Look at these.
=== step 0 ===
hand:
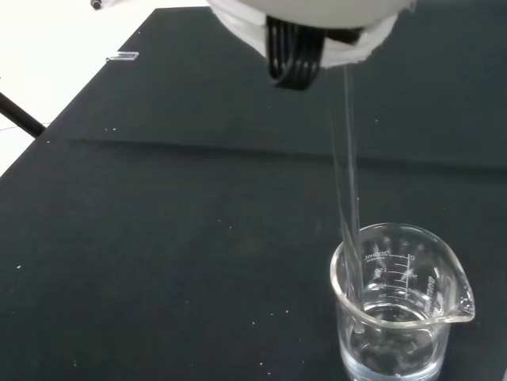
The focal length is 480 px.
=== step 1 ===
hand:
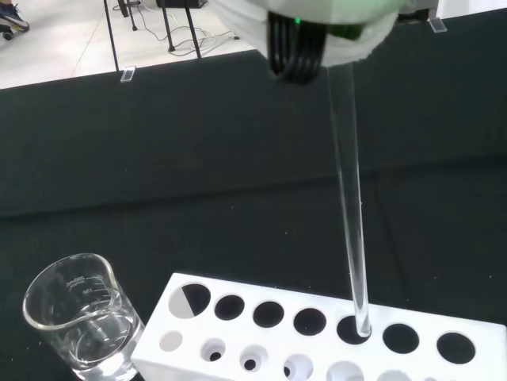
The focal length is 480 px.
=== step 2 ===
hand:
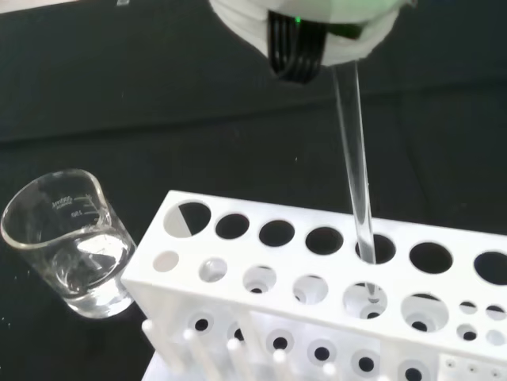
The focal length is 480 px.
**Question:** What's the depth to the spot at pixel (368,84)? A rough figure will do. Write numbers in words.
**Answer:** Five hundred seven millimetres

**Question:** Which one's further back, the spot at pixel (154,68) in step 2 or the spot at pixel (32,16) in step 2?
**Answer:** The spot at pixel (32,16) in step 2

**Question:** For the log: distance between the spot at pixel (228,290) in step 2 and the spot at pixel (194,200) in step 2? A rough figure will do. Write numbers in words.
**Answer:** Seventy-five millimetres

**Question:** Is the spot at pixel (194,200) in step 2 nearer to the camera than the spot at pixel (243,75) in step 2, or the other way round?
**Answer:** The spot at pixel (194,200) in step 2

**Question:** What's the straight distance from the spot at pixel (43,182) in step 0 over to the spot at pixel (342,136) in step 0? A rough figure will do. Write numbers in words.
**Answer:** Three hundred twenty-two millimetres

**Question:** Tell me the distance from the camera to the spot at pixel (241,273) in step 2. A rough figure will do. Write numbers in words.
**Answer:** Two hundred seventy-two millimetres

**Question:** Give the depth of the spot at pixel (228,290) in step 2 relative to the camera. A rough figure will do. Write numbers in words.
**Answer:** Two hundred sixty-six millimetres

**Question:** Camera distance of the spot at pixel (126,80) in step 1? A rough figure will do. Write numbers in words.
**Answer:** Seven hundred ninety-seven millimetres

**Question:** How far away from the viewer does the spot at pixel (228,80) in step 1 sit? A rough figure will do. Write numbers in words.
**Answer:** Seven hundred forty-five millimetres

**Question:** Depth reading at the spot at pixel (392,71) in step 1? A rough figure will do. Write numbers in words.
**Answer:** Six hundred eighty-nine millimetres

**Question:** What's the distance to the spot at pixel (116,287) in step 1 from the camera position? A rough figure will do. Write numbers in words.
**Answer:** Three hundred fifty-nine millimetres

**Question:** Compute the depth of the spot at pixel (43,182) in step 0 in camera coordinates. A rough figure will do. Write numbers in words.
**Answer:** Five hundred twenty-four millimetres

